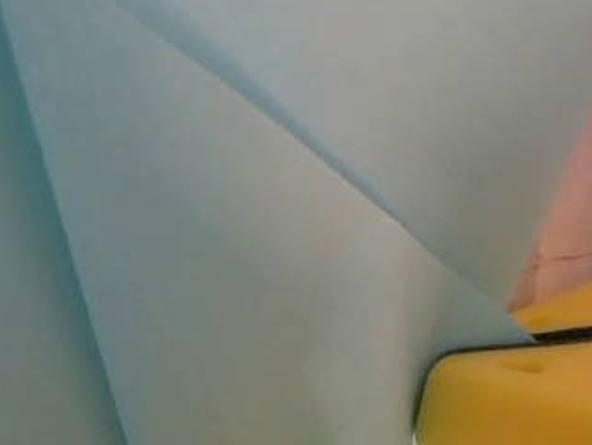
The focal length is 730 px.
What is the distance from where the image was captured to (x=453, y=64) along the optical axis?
0.091 metres

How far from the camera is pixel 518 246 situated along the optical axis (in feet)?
0.355

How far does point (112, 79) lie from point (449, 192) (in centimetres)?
4.8

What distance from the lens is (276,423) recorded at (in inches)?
3.23

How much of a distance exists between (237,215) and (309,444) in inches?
1.22

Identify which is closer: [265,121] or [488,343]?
[265,121]

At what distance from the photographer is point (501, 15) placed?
9.5 centimetres

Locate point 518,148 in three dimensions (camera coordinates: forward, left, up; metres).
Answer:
(0.103, -0.032, 0.010)

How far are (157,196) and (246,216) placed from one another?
1.0 cm

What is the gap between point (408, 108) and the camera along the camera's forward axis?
8.7 centimetres

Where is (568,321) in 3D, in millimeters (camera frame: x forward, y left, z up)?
(100, -38, -14)

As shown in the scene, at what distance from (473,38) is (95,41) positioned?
50mm

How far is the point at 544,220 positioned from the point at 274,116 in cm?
5.7

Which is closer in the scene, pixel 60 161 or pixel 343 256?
pixel 60 161

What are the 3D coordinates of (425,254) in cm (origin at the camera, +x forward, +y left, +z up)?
(9.2, -1.6, -0.4)

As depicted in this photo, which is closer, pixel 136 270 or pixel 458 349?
pixel 136 270

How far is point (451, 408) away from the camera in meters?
0.092

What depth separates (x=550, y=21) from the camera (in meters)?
0.101

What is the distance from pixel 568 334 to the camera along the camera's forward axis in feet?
0.317

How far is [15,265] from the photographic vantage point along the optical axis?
6.1 centimetres
